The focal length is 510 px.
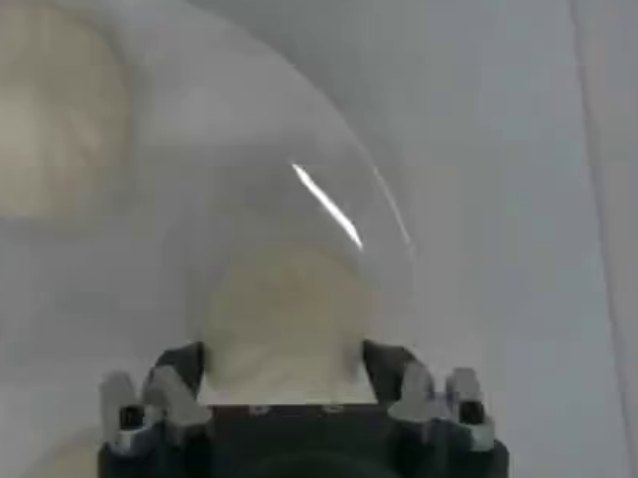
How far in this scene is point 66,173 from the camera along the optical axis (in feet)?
0.622

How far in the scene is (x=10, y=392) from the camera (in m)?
0.181

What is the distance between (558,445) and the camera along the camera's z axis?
0.300m

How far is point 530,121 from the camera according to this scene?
0.306 metres

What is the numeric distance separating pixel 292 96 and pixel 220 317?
10.8cm

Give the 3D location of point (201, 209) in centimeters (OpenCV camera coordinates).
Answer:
(-5.1, -1.3, 21.6)

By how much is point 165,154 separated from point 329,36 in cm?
10.2

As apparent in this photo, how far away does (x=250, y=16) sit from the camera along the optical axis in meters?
0.231

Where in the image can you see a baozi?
[284,317]

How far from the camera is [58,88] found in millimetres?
187

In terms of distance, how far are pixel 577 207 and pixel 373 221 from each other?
14.2cm

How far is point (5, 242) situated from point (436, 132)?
210mm

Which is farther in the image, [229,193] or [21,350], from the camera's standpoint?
[229,193]

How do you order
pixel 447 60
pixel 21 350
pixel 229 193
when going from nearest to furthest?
pixel 21 350 < pixel 229 193 < pixel 447 60

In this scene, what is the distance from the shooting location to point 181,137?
21.4 centimetres

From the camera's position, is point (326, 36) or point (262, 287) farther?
point (326, 36)

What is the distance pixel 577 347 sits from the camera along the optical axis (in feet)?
1.020

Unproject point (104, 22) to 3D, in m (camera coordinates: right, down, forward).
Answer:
(-0.089, -0.090, 0.202)
